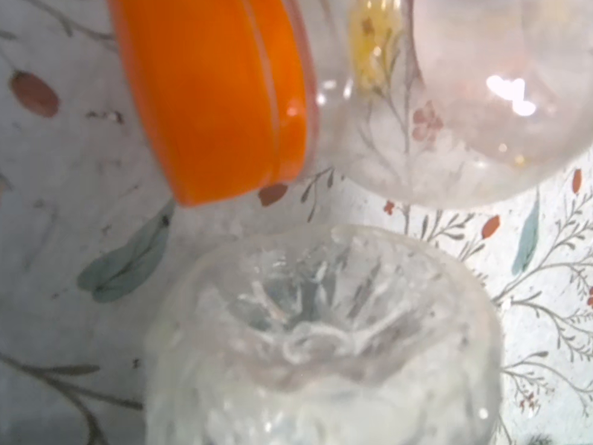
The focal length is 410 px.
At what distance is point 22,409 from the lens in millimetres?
90

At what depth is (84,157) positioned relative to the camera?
83 mm

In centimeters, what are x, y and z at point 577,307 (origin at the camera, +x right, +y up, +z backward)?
(13.0, -3.7, -17.6)

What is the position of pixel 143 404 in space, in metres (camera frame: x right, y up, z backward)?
(-0.036, -0.041, -0.100)

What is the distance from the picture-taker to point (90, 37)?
7.9 cm

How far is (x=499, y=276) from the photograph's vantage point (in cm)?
14.6

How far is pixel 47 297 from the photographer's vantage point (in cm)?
8.6

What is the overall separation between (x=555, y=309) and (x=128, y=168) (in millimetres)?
175

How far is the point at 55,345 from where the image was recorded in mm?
89

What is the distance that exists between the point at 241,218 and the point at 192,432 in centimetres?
5.2

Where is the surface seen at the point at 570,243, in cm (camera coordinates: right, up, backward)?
(11.6, -0.8, -16.1)

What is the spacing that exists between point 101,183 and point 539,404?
0.658 feet

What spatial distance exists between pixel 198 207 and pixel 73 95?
0.031m

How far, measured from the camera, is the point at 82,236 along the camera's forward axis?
0.087 meters

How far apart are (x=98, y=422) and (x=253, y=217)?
56mm

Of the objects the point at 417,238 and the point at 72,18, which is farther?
the point at 417,238

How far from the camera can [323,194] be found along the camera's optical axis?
0.352ft

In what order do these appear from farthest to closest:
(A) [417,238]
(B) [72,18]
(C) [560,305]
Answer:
(C) [560,305], (A) [417,238], (B) [72,18]

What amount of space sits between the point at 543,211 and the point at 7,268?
0.165m

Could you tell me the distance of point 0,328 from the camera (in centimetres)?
8.4

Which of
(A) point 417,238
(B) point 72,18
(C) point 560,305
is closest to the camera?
(B) point 72,18
